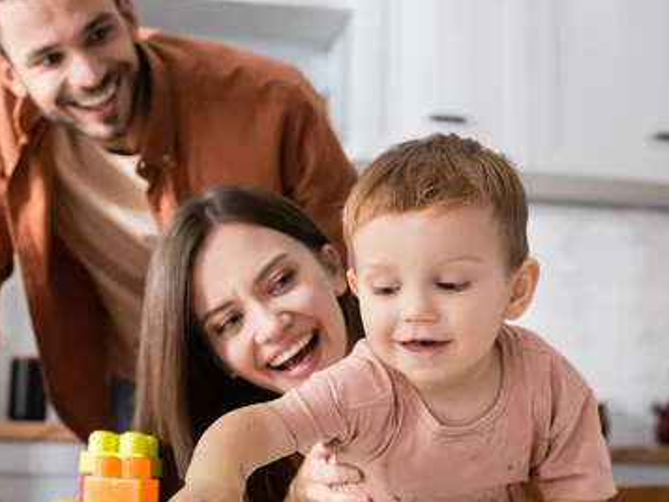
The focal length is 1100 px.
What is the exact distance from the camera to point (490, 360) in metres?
1.08

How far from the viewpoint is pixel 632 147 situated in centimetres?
332

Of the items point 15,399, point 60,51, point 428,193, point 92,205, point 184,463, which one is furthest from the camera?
point 15,399

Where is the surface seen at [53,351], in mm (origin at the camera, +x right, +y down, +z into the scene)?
(-521, 186, 2011)

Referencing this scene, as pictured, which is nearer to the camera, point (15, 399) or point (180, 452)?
point (180, 452)

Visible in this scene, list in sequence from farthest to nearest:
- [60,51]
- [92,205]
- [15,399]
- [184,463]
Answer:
[15,399] > [92,205] > [60,51] > [184,463]

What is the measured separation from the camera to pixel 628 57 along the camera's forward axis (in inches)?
133

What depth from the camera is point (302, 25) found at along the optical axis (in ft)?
11.0

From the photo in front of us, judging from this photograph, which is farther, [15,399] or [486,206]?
[15,399]

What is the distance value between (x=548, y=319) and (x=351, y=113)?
3.10 feet

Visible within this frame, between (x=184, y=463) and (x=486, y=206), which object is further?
(x=184, y=463)

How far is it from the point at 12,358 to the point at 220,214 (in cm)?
188

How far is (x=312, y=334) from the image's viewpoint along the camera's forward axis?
4.50ft

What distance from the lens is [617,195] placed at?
3510 mm

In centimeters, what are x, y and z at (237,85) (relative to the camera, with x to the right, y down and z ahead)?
(-17, -29, 190)

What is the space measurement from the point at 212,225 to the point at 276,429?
0.54 metres

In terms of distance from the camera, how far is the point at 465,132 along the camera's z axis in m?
3.20

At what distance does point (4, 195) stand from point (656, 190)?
2.19 metres

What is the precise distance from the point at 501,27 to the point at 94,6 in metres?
1.86

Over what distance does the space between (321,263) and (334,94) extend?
6.40 feet

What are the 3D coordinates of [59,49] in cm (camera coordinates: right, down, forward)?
(-42, -31, 166)

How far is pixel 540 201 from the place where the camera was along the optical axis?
11.7ft

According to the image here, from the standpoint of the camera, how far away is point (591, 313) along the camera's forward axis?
3577 mm
